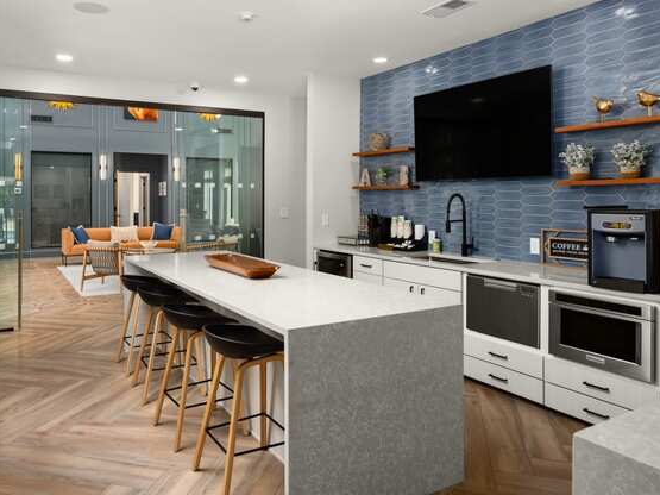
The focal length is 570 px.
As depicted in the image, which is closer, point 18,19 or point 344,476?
point 344,476

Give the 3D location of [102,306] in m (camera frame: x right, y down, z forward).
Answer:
(-2.72, 0.71, 6.74)

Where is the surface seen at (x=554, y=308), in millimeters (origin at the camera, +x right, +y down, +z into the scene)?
(1334, 364, 3445)

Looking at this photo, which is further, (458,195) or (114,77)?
(114,77)

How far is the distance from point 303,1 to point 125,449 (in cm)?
297

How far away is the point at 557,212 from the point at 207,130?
416 centimetres

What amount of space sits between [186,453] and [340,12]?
307 centimetres

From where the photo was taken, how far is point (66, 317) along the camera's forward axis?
6.08 m

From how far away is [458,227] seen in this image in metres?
5.05

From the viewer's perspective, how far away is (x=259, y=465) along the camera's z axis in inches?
106

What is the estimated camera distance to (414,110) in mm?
5304

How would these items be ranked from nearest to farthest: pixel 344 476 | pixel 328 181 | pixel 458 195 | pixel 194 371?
pixel 344 476 < pixel 194 371 < pixel 458 195 < pixel 328 181

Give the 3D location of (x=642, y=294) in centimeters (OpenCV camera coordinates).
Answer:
(162, 24, 303)

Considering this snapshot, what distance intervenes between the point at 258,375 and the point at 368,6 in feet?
8.56

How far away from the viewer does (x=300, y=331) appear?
205cm

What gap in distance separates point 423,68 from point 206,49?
1996 mm

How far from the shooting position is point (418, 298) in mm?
2670

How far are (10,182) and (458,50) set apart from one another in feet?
14.1

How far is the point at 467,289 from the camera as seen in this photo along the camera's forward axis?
4044mm

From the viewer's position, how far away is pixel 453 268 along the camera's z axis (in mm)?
4139

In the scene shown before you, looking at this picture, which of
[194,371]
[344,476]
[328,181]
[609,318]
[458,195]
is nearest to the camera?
[344,476]

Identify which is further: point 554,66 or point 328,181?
point 328,181

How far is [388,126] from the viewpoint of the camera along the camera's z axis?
19.0 feet
